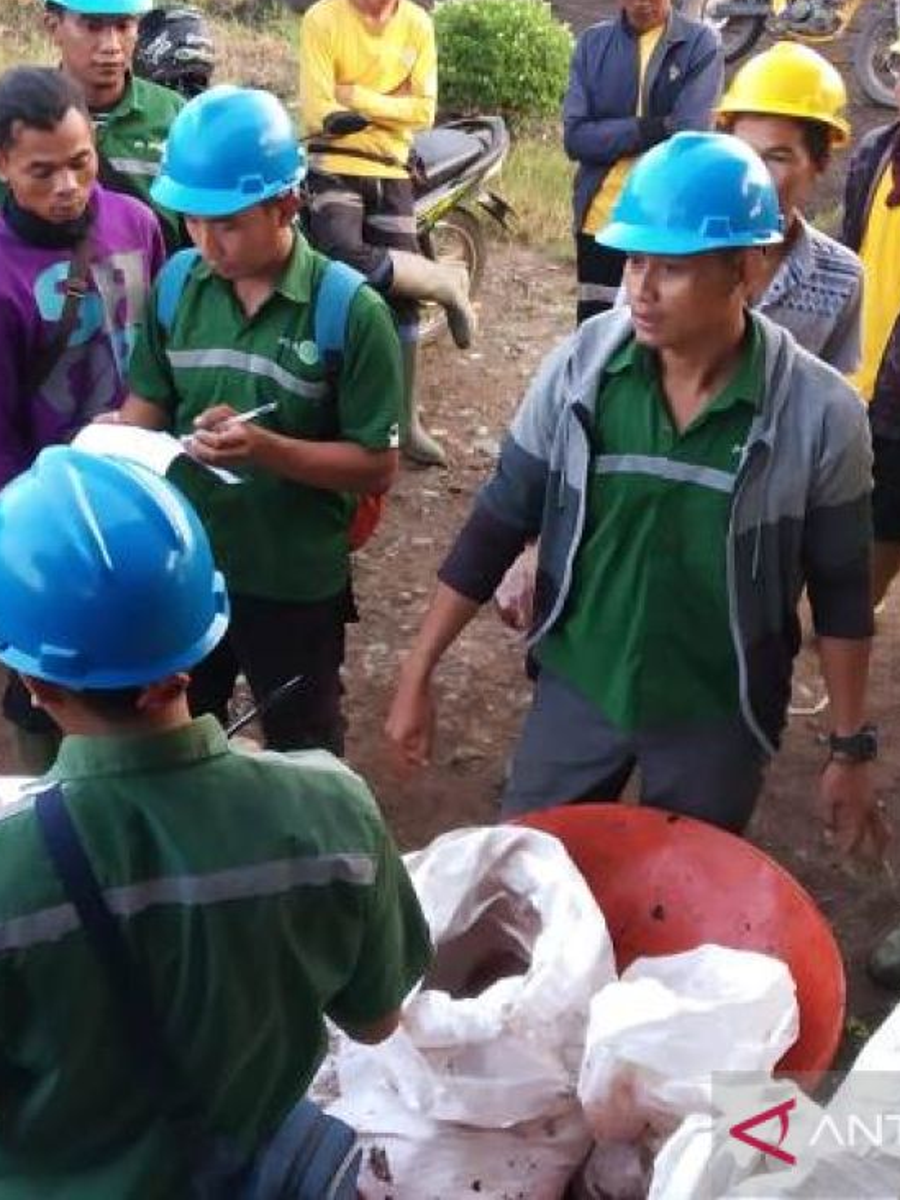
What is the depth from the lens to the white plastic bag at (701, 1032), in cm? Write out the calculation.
Opposite edges: (576, 1091), (788, 969)
Real size parallel to the image plane ≈ 33.9 cm
Size in pixels = √((788 − 576)² + (1091 − 969)²) = 245 px
Focal length ≈ 1460 px
Distance from the camera = focal length × real size ÷ size in pixels = 1460 × 33.9 ÷ 245 = 202.0 cm
